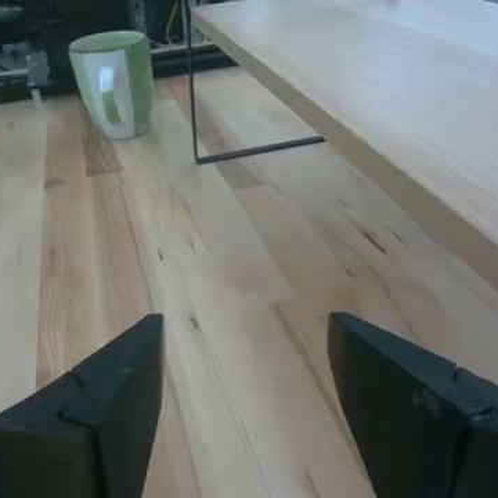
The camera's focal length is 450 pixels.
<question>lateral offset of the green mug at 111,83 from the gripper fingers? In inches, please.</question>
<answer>4.2 in to the left</answer>
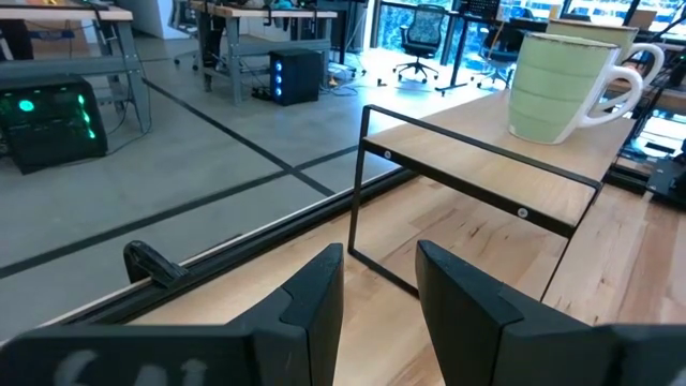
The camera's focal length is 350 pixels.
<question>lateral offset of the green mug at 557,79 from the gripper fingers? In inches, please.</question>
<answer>7.7 in to the right</answer>
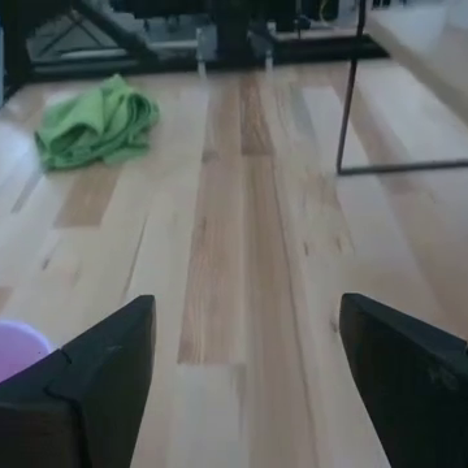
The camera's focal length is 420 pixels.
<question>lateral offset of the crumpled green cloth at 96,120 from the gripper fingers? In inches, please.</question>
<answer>5.4 in to the left</answer>
